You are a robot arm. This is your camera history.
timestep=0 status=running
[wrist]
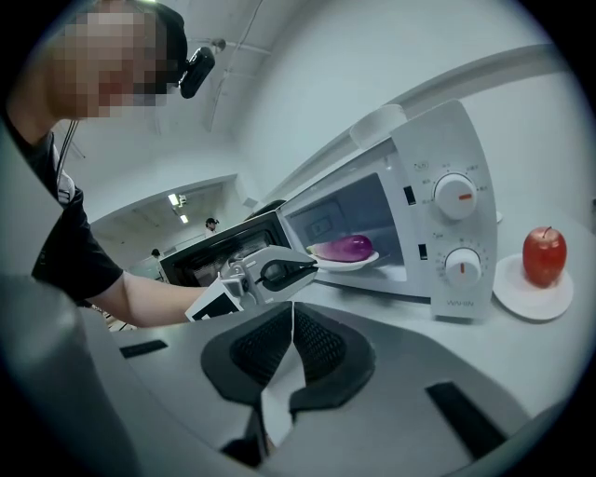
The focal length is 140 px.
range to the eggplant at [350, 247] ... 0.207 meters
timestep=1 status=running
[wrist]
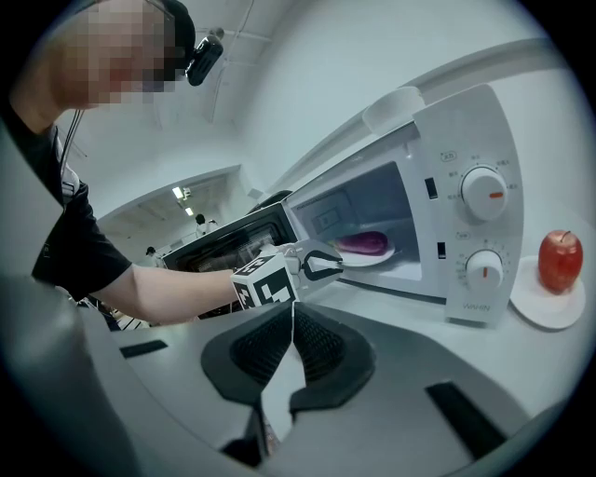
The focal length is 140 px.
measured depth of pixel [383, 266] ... 0.251 meters
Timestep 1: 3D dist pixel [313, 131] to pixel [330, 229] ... 1.260 meters
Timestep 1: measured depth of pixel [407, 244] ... 0.278 meters
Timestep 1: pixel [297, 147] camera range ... 1.491 meters
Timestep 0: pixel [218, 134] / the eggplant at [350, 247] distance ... 3.220 meters
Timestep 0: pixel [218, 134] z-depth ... 2.182 meters
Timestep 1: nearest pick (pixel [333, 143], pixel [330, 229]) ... Pixel [330, 229]
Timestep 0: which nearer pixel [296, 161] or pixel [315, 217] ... Pixel [315, 217]
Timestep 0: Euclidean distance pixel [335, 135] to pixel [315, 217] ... 1.049 meters
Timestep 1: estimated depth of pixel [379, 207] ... 0.437 meters
